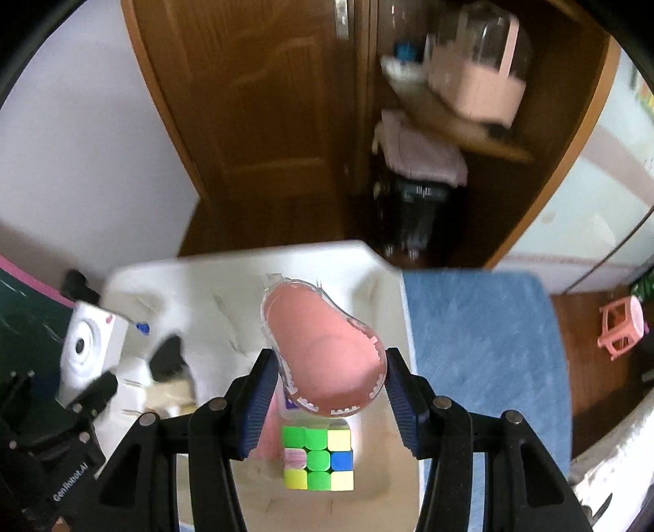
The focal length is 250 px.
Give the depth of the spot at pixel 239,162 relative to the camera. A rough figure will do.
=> 105 centimetres.
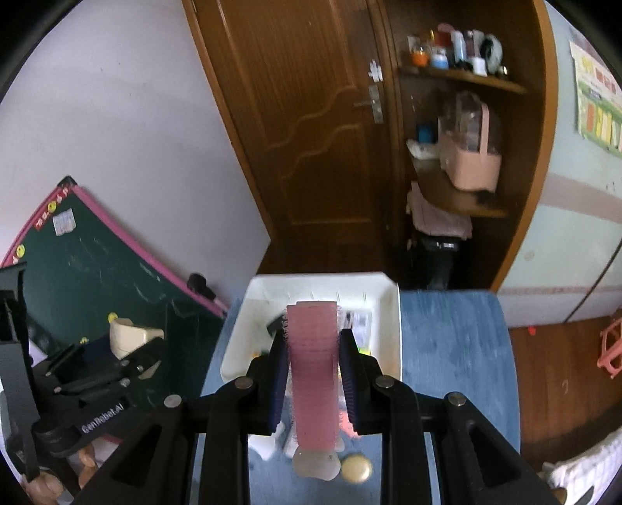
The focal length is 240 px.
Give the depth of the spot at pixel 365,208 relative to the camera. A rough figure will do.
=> 135 centimetres.
